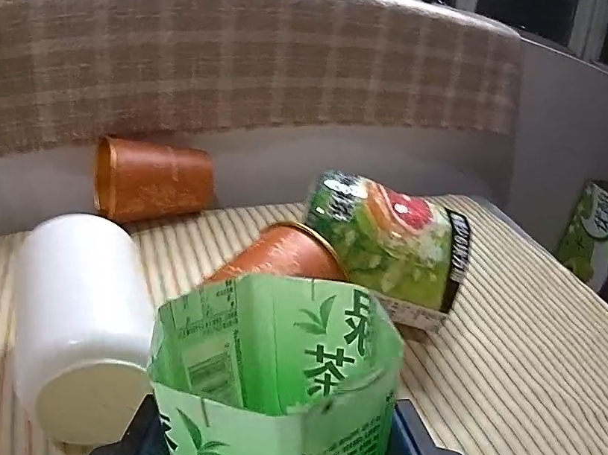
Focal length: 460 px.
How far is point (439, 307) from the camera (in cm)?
25.2
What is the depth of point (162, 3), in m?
0.284
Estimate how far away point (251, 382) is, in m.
0.136
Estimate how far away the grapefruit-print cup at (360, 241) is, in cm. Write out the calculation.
Real size ≈ 9.6 cm
Endpoints: (304, 220), (463, 280)
Apparent size = √((463 - 304)² + (280 - 220)²) = 170 px
Depth = focal length · real size / apparent size = 460 · 9.6 / 170 = 26.0 cm
